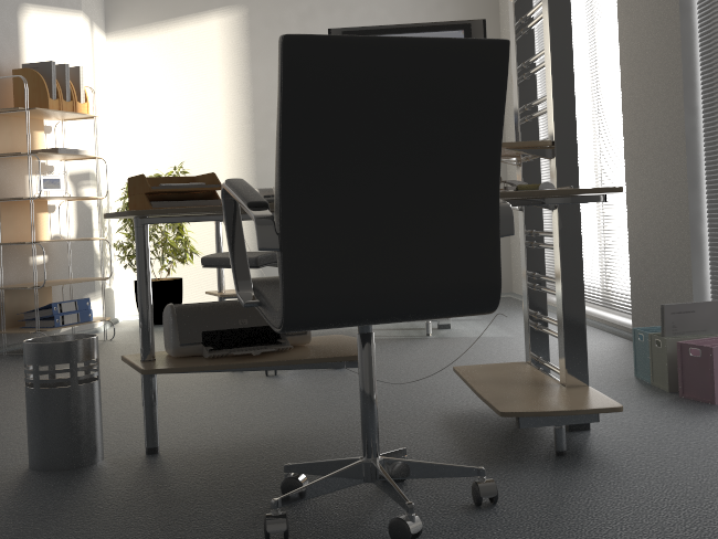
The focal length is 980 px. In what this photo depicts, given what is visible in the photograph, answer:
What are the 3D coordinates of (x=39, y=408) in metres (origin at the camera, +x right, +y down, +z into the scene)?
(-0.91, 0.39, 2.91)

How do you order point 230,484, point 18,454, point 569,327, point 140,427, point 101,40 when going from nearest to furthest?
point 230,484
point 569,327
point 18,454
point 140,427
point 101,40

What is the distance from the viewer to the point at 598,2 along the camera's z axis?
5.36 m

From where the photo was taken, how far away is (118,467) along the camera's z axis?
290 centimetres

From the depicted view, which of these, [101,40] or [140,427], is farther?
[101,40]

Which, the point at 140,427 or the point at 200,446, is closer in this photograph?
the point at 200,446

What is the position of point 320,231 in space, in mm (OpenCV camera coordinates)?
(-77, -78, 2005)

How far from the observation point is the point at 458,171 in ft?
6.80

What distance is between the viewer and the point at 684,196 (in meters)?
4.09

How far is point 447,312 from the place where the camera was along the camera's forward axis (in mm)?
2126

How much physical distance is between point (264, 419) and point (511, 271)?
449 cm

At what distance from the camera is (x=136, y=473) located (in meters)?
2.82

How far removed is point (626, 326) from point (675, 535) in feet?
10.1

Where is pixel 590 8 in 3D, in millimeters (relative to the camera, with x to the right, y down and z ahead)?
(1335, -1509, 5506)

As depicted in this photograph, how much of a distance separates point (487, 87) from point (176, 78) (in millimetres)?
5747

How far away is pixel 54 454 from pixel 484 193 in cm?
155

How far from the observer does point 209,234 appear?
24.6 feet

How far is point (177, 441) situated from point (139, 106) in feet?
15.4

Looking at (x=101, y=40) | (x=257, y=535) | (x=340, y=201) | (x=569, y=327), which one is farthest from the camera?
(x=101, y=40)

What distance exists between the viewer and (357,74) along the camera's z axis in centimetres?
194

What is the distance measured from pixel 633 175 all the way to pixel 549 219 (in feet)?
6.34

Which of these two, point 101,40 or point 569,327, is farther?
point 101,40

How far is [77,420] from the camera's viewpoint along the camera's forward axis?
2.92 m
